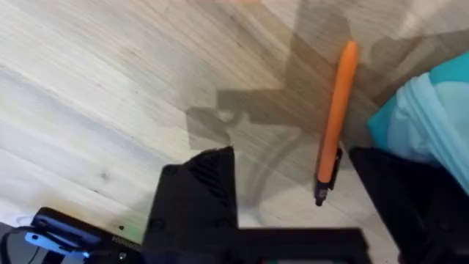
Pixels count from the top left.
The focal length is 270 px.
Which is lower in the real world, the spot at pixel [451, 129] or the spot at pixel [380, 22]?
The spot at pixel [380, 22].
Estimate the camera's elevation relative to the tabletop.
16.3 centimetres.
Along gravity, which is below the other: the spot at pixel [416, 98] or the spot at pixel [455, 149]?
The spot at pixel [416, 98].
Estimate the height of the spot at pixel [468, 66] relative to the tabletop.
2.1 centimetres.
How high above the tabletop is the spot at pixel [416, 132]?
4.2 centimetres.
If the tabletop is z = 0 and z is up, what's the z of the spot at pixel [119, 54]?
0.0 centimetres.
